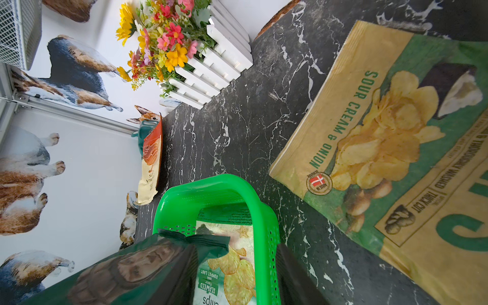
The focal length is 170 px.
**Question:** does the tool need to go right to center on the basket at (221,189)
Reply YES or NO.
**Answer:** NO

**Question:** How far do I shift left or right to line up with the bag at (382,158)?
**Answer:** About 15 cm to the right, I think.

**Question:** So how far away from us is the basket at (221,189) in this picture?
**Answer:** 26 cm from the camera.

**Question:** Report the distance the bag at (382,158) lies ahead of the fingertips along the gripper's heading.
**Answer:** Still 10 cm.

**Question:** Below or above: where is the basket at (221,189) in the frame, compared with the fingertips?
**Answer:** The basket at (221,189) appears above the fingertips in the frame.

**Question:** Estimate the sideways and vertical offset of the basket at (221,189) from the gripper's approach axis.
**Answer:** Move the gripper 3 cm to the left and 7 cm down.

